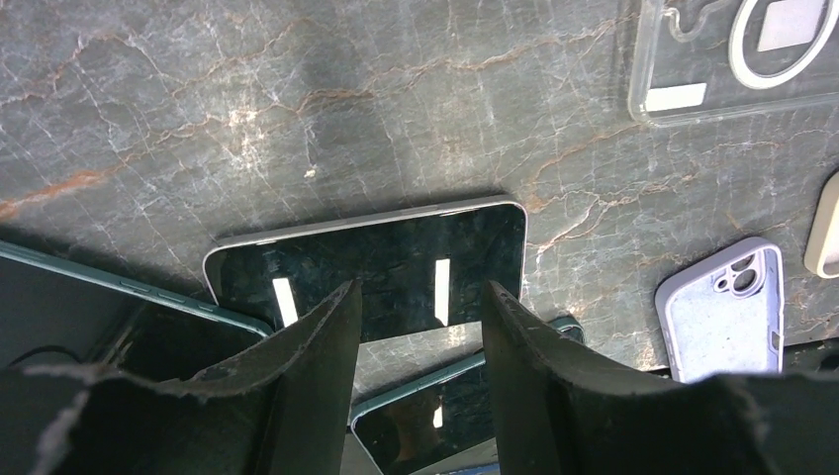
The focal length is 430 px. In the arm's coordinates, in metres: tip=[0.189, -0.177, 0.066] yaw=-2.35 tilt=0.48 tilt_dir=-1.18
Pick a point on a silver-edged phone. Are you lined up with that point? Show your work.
Silver-edged phone: pixel (396, 252)
Where the gripper would land: (399, 233)
Offset right in the picture ≈ -0.002 m
Offset up in the picture ≈ -0.011 m
Picture right, in the arm's axes = (cos(yaw), sin(yaw)) = (cos(-2.35), sin(-2.35)) = (-0.703, -0.711)
Picture up, in the arm's axes = (-sin(yaw), cos(yaw)) = (0.711, -0.703)
Move = offset right × picture right + offset up × picture up = -0.002 × (-0.703, -0.711) + (-0.011) × (0.711, -0.703) = (-0.006, 0.009) m
Target = tip + move = (0.189, -0.177) + (-0.006, 0.009) = (0.183, -0.168) m
Length of the move = √((-0.006)² + 0.009²) = 0.011 m
Lined up (within 0.02 m)? 0.011 < 0.02, so yes
